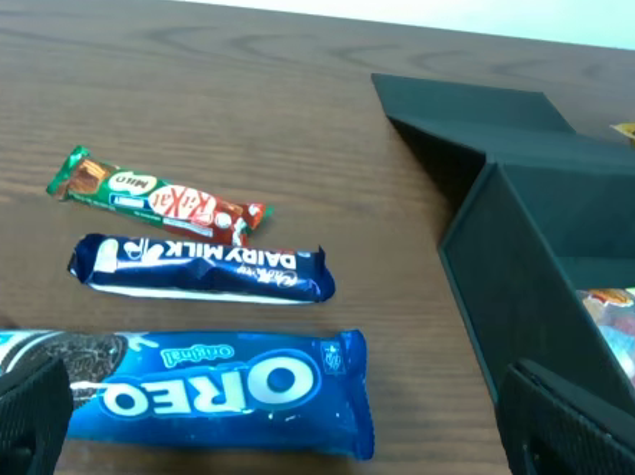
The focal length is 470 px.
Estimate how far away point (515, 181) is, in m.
0.279
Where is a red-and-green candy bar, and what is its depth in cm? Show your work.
Pixel: (180, 208)
Endpoints: (59, 169), (251, 231)
Apparent size = √((251 - 59)² + (231 - 169)²) = 202 px
Actual size ≈ 13.1 cm
Distance = focal length × actual size / apparent size = 470 × 13.1 / 202 = 30.5 cm
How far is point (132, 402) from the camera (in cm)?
18.0
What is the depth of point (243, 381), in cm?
18.6
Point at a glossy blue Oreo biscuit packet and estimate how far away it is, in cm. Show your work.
Pixel: (206, 389)
Endpoints: (158, 443), (162, 333)
Apparent size = √((162 - 158)² + (443 - 333)²) = 110 px
Actual size ≈ 4.3 cm
Distance = focal length × actual size / apparent size = 470 × 4.3 / 110 = 18.4 cm
